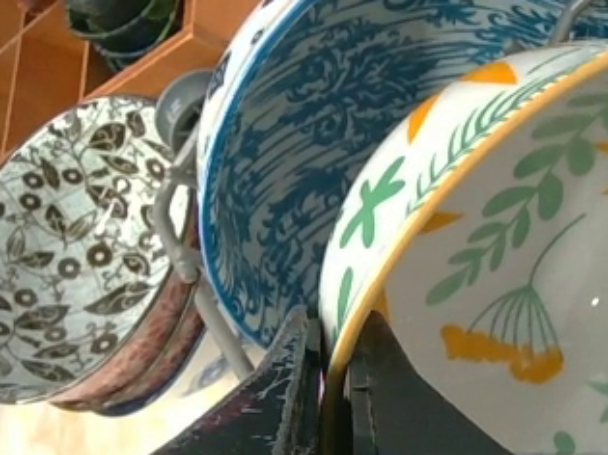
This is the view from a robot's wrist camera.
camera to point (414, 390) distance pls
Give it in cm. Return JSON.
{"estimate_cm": 9.6}
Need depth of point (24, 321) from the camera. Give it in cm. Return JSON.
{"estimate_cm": 30.3}
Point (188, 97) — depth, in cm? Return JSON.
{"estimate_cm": 22.6}
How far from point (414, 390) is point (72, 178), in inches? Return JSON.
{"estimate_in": 9.7}
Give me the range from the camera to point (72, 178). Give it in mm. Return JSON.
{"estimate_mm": 315}
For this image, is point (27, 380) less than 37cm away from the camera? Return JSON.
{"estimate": true}
